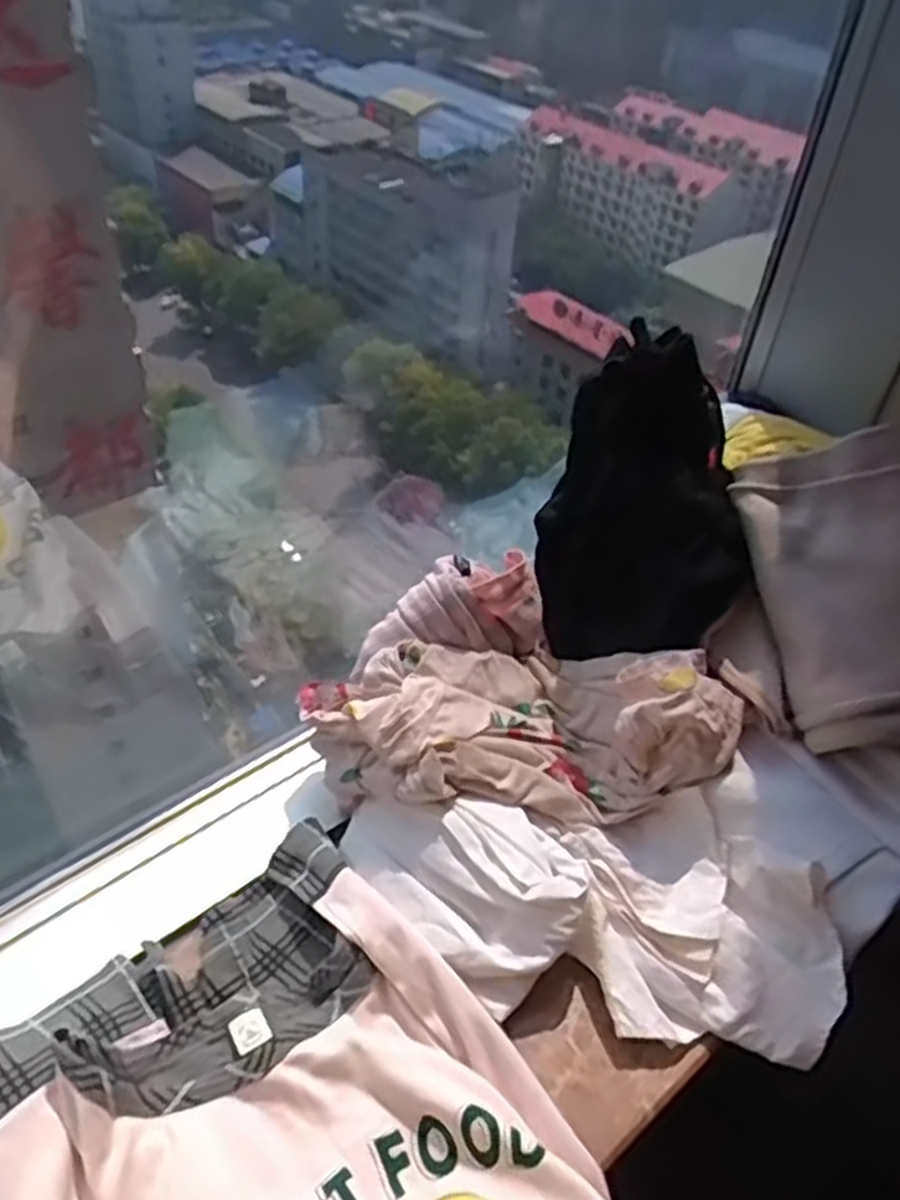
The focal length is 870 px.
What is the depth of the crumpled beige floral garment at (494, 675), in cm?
66.9
